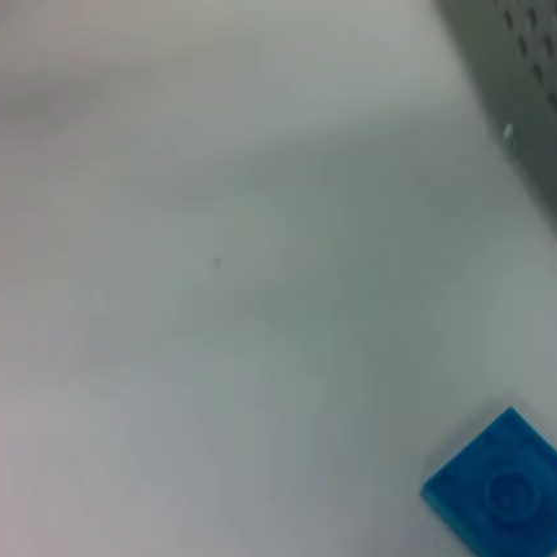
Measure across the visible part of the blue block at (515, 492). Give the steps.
Physical size ≈ 3.3 cm
Endpoints: (466, 543), (556, 451)
Size in the image = √((556 − 466)² + (543 − 451)²) = 129 px
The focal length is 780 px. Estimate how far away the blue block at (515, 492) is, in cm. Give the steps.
Distance from the camera = focal length × physical size / size in the image = 780 × 3.3 / 129 = 20.0 cm
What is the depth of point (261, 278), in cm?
22.8
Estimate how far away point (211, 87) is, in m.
0.26
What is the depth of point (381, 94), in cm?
25.7
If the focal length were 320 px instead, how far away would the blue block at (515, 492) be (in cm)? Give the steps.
Distance from the camera = focal length × physical size / size in the image = 320 × 3.3 / 129 = 8.2 cm
